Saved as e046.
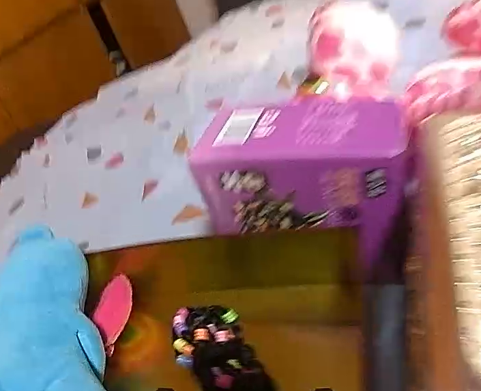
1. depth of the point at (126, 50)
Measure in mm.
1258 millimeters
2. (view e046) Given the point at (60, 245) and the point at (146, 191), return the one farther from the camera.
the point at (146, 191)
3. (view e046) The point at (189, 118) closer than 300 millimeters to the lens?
no
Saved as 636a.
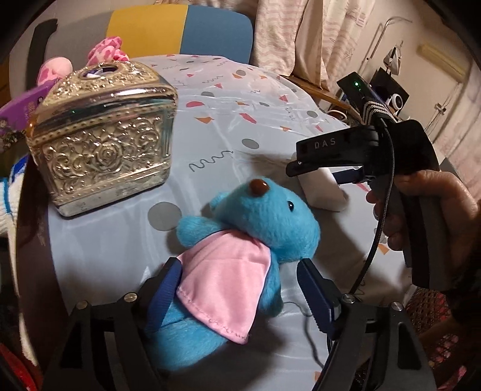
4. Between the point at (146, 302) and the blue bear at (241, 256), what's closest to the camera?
the point at (146, 302)
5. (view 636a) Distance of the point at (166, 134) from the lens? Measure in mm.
128 millimeters
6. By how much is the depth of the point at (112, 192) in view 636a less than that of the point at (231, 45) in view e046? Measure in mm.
536 millimeters
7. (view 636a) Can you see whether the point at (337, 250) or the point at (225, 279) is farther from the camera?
the point at (337, 250)
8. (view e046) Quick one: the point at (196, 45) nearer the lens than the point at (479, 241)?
no
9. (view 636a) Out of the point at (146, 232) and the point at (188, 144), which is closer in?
the point at (146, 232)
